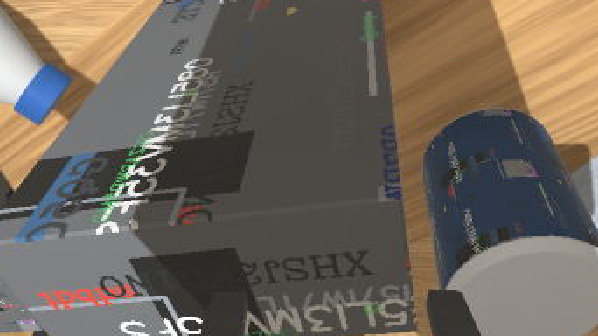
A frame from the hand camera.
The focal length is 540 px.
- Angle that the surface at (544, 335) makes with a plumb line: 90 degrees
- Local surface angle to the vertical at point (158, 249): 90 degrees
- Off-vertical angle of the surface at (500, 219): 0 degrees
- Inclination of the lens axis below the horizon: 54 degrees
